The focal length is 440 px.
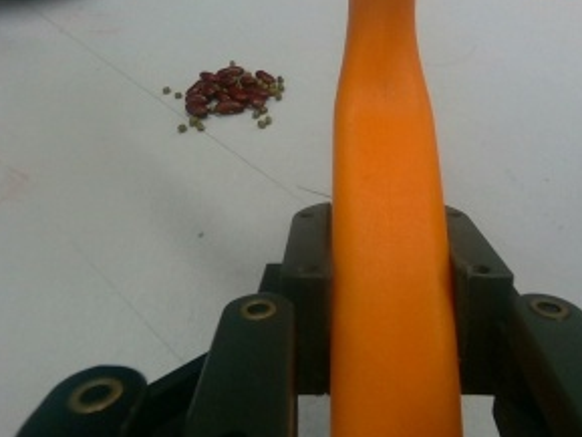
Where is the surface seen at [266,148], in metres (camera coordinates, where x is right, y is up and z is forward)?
(-0.013, 0.040, 0.251)

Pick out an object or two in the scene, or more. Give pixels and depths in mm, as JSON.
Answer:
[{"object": "beans", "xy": [226, 93], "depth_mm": 275}]

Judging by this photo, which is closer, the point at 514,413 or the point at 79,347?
the point at 514,413

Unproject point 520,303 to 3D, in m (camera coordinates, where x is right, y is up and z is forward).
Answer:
(0.038, -0.014, 0.070)

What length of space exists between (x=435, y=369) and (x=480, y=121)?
213mm

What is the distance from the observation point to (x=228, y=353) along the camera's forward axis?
0.06 m

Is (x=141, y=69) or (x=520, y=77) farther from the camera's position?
(x=141, y=69)

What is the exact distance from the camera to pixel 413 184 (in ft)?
0.30

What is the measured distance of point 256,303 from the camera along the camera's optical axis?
0.07 m

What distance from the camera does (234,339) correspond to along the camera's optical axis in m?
0.07

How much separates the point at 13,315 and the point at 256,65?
0.20m

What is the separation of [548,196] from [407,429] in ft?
0.63

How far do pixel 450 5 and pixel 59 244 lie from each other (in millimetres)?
306

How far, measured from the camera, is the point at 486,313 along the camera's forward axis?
0.244ft

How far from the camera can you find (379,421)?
0.230 feet

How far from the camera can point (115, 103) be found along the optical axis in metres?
0.28

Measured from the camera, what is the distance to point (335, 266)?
0.09 meters
